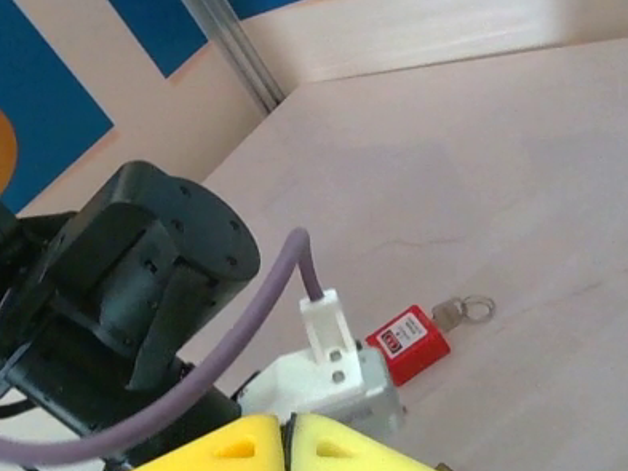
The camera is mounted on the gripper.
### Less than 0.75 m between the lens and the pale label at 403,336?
Yes

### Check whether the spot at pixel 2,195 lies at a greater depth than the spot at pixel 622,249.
Yes

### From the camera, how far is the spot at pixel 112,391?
0.259 m

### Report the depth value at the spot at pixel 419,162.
0.627 m

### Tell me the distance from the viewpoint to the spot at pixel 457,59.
0.757 m

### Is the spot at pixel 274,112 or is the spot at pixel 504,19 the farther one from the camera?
The spot at pixel 274,112

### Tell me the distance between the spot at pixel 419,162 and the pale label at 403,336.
0.245 m

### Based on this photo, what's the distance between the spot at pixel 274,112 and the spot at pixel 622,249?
0.621 m

